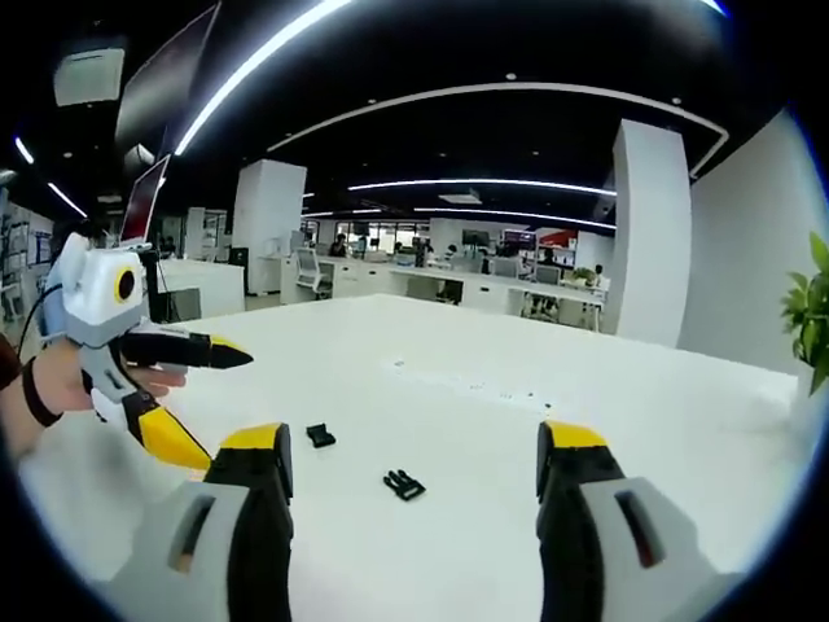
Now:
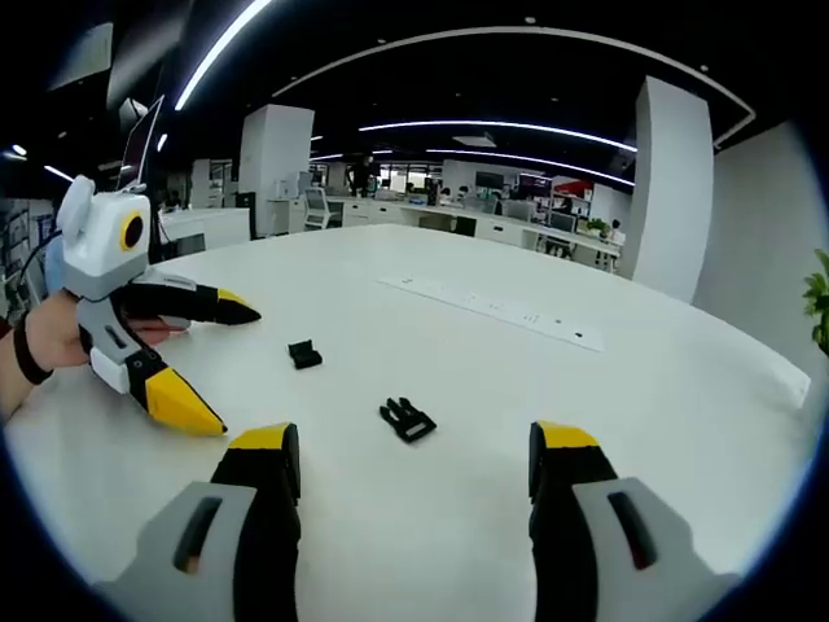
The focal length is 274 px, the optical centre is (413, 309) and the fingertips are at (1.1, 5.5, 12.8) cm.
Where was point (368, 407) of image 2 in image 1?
[373, 477]
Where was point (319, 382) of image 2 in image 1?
[333, 458]
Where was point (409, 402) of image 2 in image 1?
[405, 473]
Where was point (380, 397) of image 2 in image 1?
[383, 469]
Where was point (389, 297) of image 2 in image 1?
[382, 382]
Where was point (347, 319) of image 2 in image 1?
[348, 403]
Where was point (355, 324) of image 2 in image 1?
[355, 408]
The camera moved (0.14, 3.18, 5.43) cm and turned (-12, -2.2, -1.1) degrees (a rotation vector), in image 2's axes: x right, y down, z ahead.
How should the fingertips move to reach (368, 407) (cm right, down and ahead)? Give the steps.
Match in image 1: (373, 477)
Lens distortion: too large to triangulate
Depth by eye ≈ 15.1 cm
Right of the camera ≈ -2.6 cm
Down from the camera ≈ 5.7 cm
From the fingertips = (right, down, depth) - fingertips = (-2.6, 5.7, 15.1) - (1.1, 5.5, 12.8) = (-3.7, 0.2, 2.3) cm
Between the fingers? no
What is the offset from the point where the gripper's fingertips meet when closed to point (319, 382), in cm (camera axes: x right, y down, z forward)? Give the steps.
Match in image 1: (333, 458)
Lens distortion: too large to triangulate
Depth by eye ≈ 16.5 cm
Right of the camera ≈ -6.1 cm
Down from the camera ≈ 4.7 cm
From the fingertips = (right, down, depth) - fingertips = (-6.1, 4.7, 16.5) - (1.1, 5.5, 12.8) = (-7.2, -0.8, 3.7) cm
Between the fingers? no
